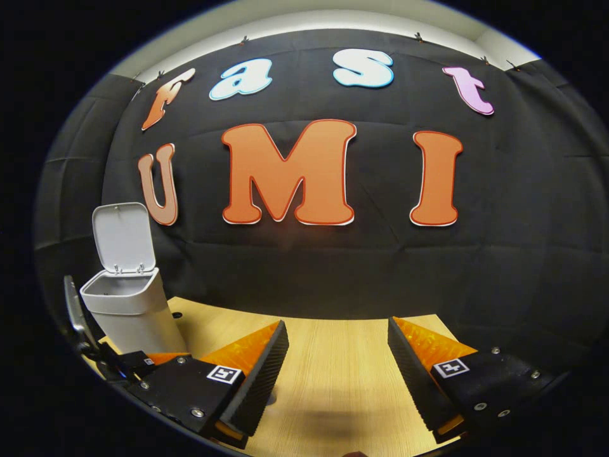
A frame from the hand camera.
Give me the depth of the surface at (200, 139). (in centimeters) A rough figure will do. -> That's 51 centimeters.
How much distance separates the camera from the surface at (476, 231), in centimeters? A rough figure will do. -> Maybe 43 centimeters.
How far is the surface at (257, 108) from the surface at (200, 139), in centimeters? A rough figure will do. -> Roughly 20 centimeters.
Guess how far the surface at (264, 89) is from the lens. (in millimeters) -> About 459 millimeters from the camera.
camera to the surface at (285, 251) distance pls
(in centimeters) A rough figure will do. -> Estimated at 54 centimeters.
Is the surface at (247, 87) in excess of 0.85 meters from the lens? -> No.
